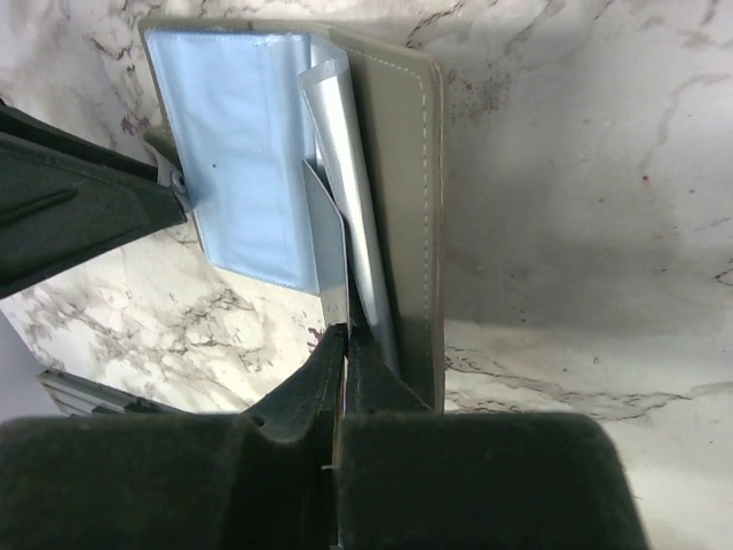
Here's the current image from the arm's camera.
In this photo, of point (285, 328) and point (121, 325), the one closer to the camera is point (285, 328).
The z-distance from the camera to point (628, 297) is 12.3 cm.
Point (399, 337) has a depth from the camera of 14.8 cm.
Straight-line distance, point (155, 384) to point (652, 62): 40.3 cm.
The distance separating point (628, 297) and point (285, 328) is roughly 15.4 cm.
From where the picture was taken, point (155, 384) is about 38.4 cm away.
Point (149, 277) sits 28.4 cm from the camera.
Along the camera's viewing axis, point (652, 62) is 9.5 cm out.
